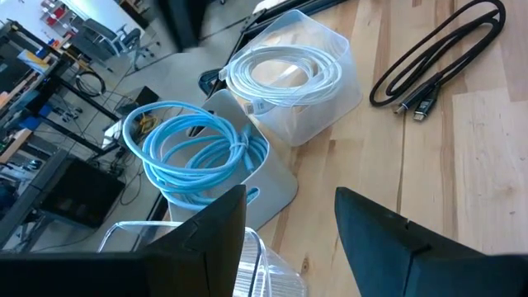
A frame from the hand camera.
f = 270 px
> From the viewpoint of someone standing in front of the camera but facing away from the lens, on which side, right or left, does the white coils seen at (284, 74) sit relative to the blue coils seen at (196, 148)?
right
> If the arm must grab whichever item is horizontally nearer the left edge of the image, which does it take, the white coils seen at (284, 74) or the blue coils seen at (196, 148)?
the blue coils
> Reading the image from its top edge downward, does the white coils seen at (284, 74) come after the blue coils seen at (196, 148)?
no
